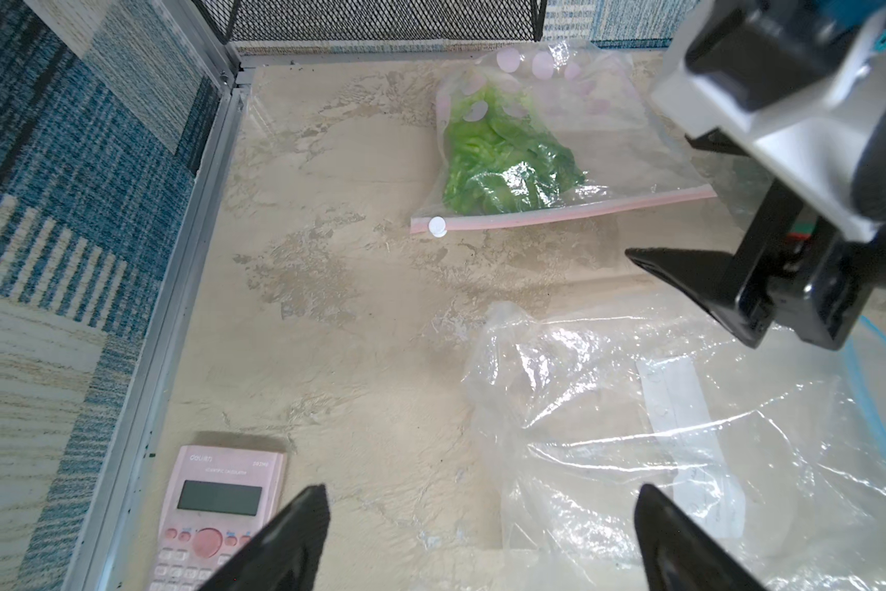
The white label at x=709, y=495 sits 27.6 centimetres from the camera.
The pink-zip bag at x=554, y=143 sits 29.9 centimetres from the camera.
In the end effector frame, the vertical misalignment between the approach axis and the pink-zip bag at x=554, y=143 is 6.6 centimetres up.
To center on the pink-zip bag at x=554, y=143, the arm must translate right.
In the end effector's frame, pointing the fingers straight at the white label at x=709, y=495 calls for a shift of 18.2 centimetres right and 16.6 centimetres down.
